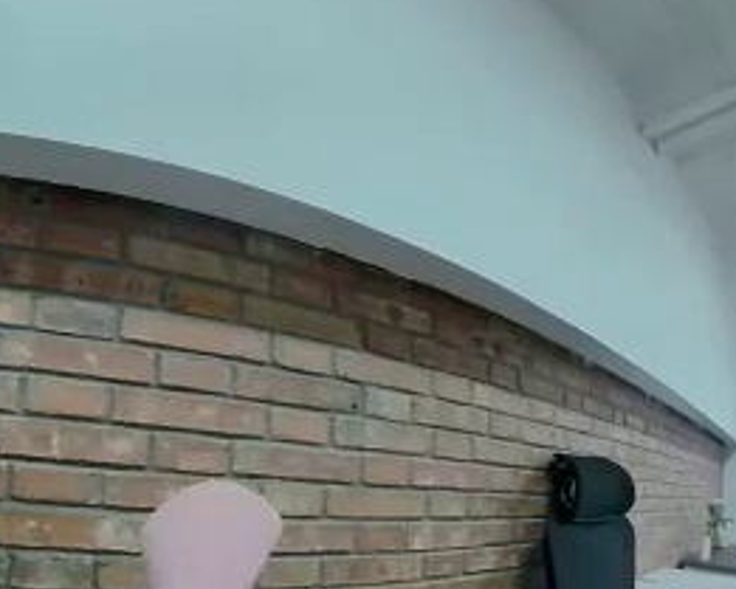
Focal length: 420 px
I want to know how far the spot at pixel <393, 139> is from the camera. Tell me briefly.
Close to 32.2 in.

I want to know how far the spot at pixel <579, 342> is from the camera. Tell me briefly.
Close to 48.3 in.

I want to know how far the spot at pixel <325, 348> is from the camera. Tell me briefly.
Close to 29.8 in.

